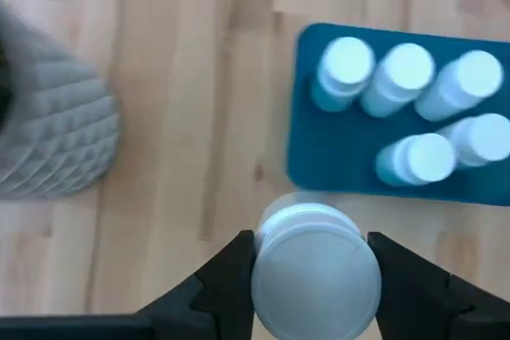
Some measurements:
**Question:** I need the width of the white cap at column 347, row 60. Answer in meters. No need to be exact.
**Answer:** 0.04

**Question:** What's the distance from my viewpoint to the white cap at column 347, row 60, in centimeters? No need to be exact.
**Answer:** 24

